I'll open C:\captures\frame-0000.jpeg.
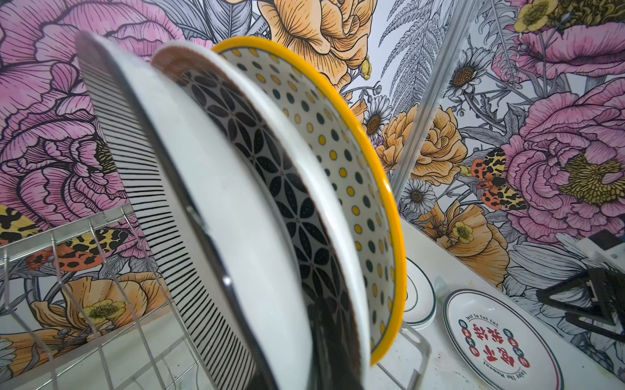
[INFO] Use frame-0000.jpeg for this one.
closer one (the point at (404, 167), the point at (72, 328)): The point at (72, 328).
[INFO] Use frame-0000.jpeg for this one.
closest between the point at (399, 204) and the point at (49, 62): The point at (49, 62).
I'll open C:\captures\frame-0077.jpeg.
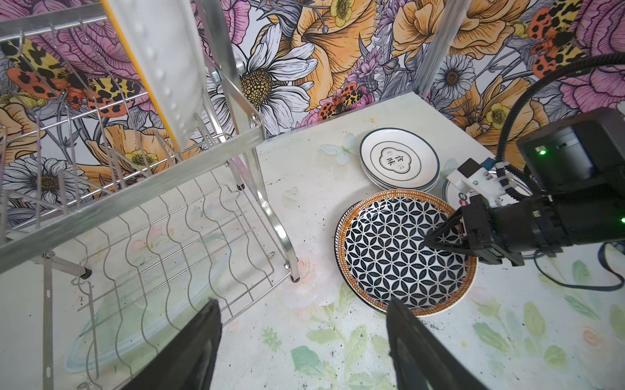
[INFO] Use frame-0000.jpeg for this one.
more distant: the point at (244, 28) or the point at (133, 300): The point at (133, 300).
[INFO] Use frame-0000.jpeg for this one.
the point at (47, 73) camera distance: 231 millimetres.
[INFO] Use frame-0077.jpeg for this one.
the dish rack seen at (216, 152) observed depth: 114 millimetres.
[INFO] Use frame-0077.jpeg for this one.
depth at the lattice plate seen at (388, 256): 392 millimetres.
